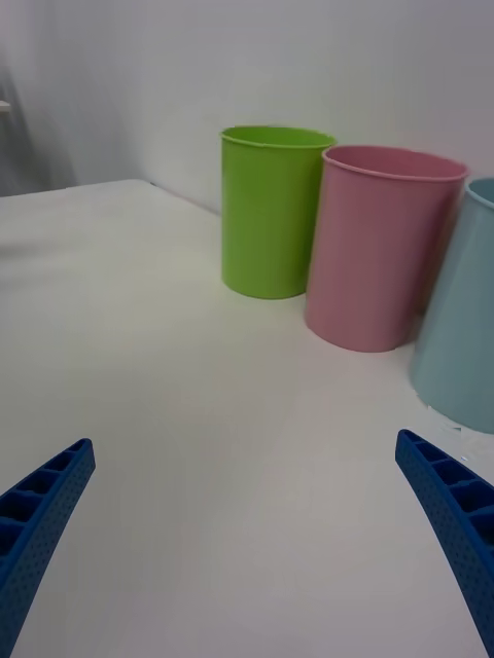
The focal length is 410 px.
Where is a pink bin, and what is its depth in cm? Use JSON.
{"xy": [380, 253], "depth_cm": 45.0}
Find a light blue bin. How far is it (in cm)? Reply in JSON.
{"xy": [467, 330], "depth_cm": 38.6}
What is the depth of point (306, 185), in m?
0.528
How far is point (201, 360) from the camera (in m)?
0.493
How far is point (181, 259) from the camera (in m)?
0.722
